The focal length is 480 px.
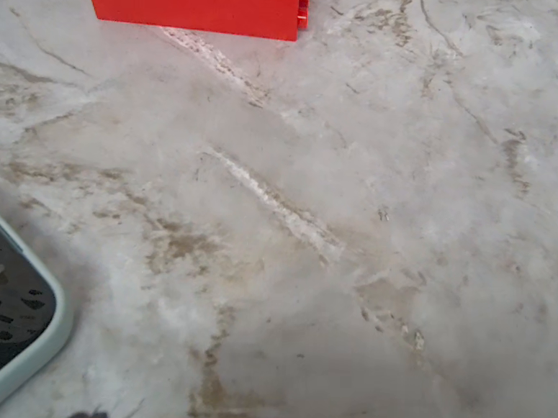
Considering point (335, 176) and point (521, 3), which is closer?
point (335, 176)

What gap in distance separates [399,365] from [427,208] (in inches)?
2.38

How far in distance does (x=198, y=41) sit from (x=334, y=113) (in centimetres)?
7.6

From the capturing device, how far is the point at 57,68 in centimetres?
22.2

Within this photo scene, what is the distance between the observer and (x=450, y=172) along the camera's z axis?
20.0cm

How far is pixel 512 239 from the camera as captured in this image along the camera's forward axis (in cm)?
18.4

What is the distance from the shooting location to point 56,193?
189 millimetres

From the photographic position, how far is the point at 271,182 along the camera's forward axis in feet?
0.638

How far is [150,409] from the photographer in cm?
15.3

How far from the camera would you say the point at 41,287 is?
0.525ft

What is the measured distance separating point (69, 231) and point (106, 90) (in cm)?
6.5

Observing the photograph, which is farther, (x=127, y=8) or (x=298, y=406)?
(x=127, y=8)

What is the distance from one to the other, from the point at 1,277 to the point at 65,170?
0.047 m

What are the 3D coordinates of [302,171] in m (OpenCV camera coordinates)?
(0.011, -0.015, 0.198)

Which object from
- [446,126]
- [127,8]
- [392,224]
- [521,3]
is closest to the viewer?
[392,224]

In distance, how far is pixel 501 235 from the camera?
0.184 meters

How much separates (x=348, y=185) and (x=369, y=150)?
0.80 inches

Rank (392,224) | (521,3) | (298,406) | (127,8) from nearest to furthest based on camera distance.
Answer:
(298,406) → (392,224) → (127,8) → (521,3)

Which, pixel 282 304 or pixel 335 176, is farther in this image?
pixel 335 176

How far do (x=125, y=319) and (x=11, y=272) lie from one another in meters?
0.036

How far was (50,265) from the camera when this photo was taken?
0.175m

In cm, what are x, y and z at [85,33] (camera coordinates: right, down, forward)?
(-8.9, -7.8, 23.5)

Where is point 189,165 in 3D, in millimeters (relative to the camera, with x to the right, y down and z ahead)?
(-34, -17, 198)
